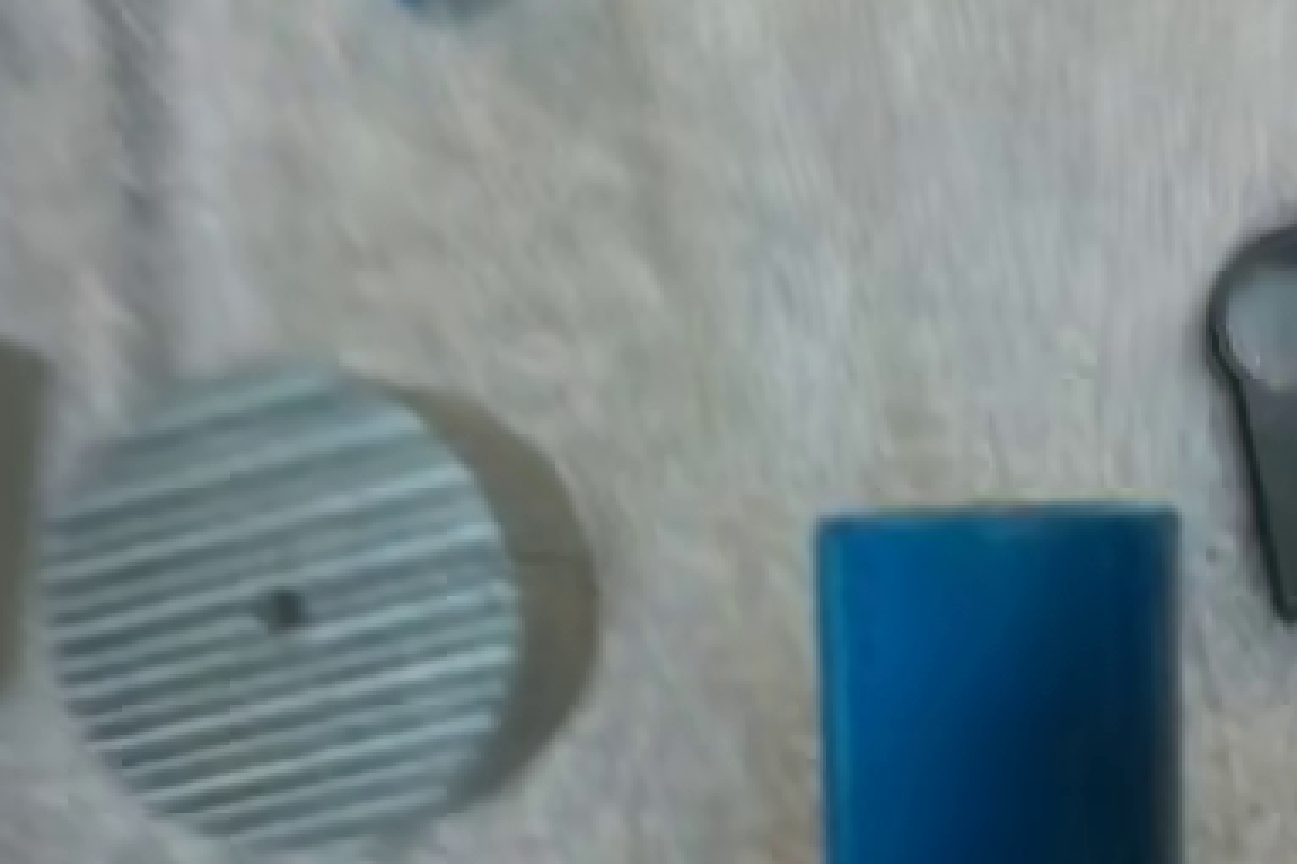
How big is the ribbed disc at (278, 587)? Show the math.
Physical size ≈ 4.7 cm
Opposite edges: (237, 378), (329, 839)
Apparent size = √((329 - 237)² + (839 - 378)²) = 470 px
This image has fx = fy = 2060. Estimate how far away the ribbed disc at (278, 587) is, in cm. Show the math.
Distance = focal length × physical size / apparent size = 2060 × 4.7 / 470 = 20.6 cm
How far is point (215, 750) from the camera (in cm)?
21.2
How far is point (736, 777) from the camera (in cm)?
23.3
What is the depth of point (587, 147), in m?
0.228
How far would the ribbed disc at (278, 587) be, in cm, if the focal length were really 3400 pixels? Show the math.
Distance = focal length × physical size / apparent size = 3400 × 4.7 / 470 = 34.0 cm
